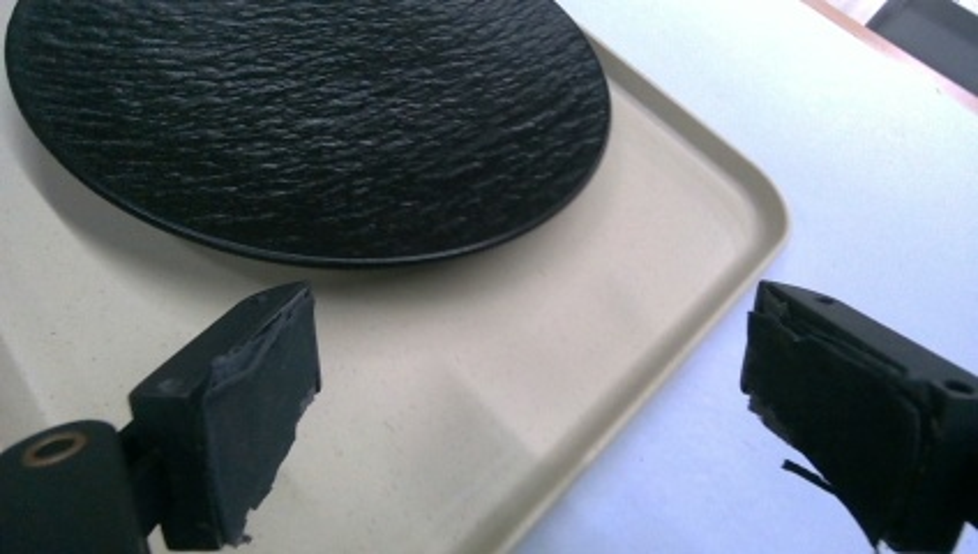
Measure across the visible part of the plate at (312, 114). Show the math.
Real size ≈ 18.4 cm
Edge pixels: (38, 133), (605, 133)
Size in pixels = 605 - 38 = 567 px
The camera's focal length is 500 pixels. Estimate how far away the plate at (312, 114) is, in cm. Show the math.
Depth = focal length · real size / size in pixels = 500 · 18.4 / 567 = 16.2 cm
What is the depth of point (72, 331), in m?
0.14
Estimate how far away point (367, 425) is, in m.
0.14
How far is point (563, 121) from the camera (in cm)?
20.1
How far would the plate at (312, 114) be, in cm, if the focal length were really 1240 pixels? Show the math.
Depth = focal length · real size / size in pixels = 1240 · 18.4 / 567 = 40.2 cm
